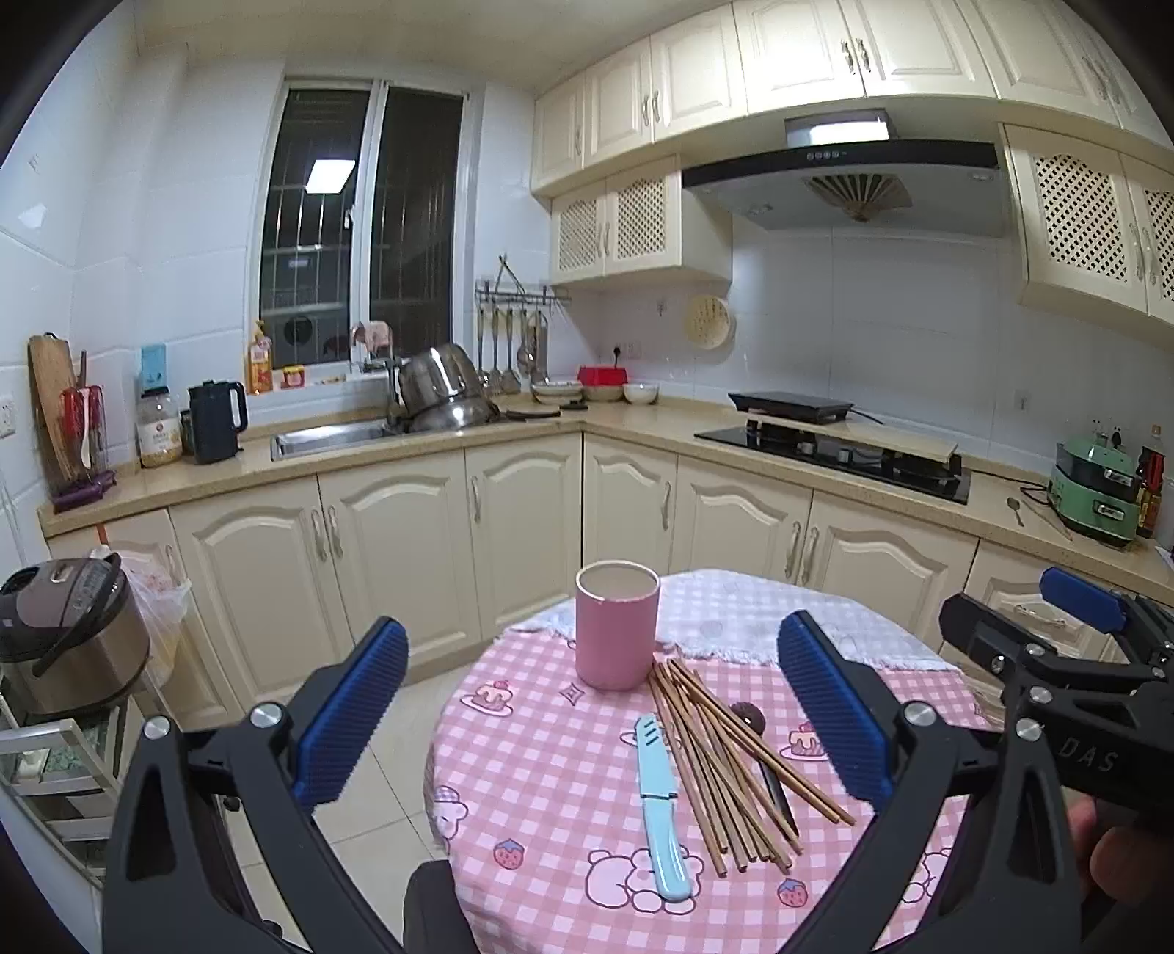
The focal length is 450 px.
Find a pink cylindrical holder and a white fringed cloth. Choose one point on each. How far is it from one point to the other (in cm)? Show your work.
Pink cylindrical holder: at (615, 626), depth ≈ 39.6 cm
White fringed cloth: at (742, 610), depth ≈ 55.4 cm
Offset across the image ≈ 17.8 cm
Depth offset = 55.4 - 39.6 = 15.8 cm
Straight-line distance = sqrt(offset across the image^2 + depth offset^2) = sqrt(17.8^2 + 15.8^2) = 23.8 cm
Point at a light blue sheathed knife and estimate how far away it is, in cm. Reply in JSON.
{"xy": [659, 800], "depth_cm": 28.4}
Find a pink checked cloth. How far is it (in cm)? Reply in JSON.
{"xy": [558, 800], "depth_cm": 28.9}
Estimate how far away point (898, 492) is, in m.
0.79
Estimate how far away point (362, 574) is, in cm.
111.5
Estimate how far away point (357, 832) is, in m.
0.75
